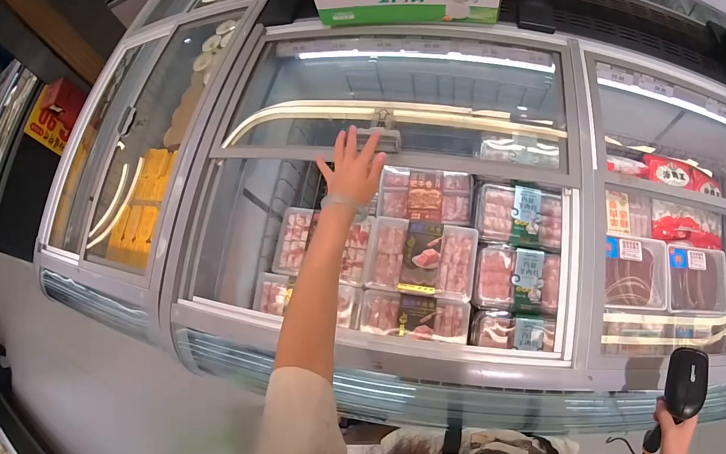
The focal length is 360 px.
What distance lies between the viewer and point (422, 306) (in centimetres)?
75.2

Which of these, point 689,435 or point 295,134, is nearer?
point 689,435

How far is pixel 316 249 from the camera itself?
423 millimetres

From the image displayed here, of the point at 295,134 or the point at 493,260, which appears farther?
the point at 295,134

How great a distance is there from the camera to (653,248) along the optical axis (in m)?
0.658

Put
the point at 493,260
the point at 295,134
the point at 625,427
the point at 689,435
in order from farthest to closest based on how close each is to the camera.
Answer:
the point at 295,134 > the point at 493,260 > the point at 625,427 > the point at 689,435

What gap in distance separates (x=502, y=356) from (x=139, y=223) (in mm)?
1207

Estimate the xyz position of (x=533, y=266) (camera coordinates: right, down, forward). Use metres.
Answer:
(0.383, 0.089, 0.741)

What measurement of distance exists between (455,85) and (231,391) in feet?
2.788

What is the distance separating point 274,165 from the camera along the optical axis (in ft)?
2.920

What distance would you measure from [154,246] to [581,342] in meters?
0.788

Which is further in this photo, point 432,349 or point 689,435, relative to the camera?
point 432,349

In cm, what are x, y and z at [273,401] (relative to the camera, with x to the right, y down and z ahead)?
(-9.1, 16.1, 30.4)

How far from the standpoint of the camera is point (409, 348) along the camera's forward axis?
506 millimetres

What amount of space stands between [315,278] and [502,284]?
51.0 centimetres

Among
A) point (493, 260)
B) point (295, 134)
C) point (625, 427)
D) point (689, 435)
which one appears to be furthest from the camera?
point (295, 134)

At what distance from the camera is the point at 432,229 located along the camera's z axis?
792mm

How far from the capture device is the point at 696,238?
2.164 feet

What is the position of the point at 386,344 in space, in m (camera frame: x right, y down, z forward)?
(0.031, 0.177, 0.523)

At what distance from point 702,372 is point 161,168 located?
1634 mm

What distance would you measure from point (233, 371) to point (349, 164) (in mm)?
451

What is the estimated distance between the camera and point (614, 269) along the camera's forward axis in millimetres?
662

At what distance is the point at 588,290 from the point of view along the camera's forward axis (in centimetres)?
45.4
